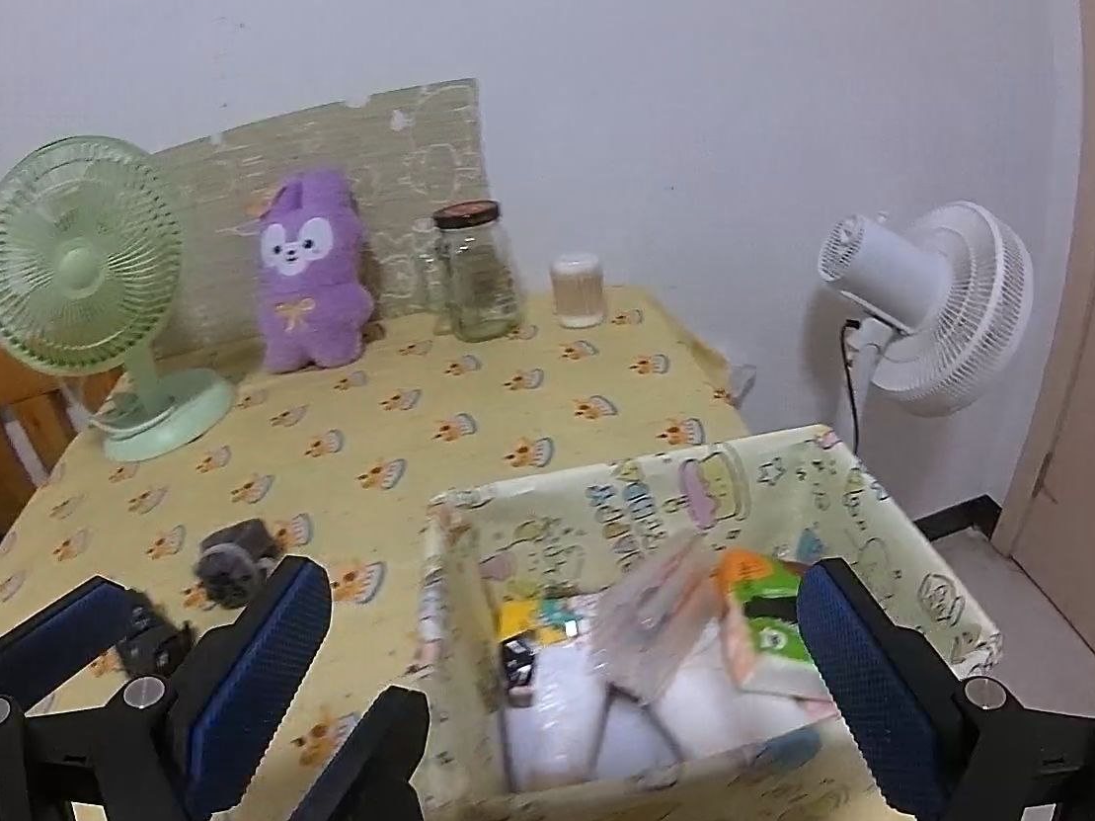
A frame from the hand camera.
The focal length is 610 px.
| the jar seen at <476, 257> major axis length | 15.0 cm. |
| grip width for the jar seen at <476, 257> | 7.2 cm. |
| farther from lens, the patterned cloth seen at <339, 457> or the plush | The plush. |
